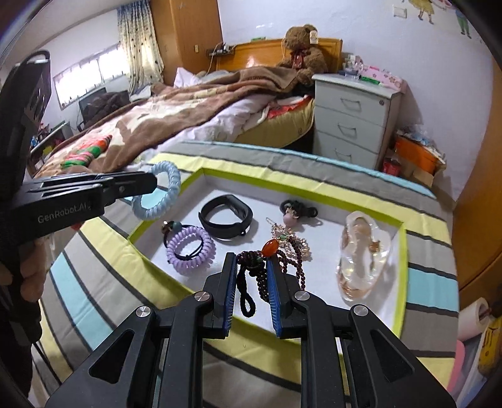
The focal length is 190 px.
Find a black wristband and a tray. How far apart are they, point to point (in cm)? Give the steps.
Black wristband: at (225, 231), depth ≈ 20.3 cm
Tray: at (321, 231), depth ≈ 20.8 cm
Gap in the image plane ≈ 10.7 cm
Depth gap = 20.8 - 20.3 = 0.5 cm
Total distance = √(gap in the image plane² + depth gap²) = √(10.7² + 0.5²) = 10.7 cm
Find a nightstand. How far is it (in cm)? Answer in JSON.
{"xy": [354, 114], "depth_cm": 71.1}
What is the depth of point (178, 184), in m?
0.14
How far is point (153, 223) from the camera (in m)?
0.21
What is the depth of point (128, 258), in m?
0.20
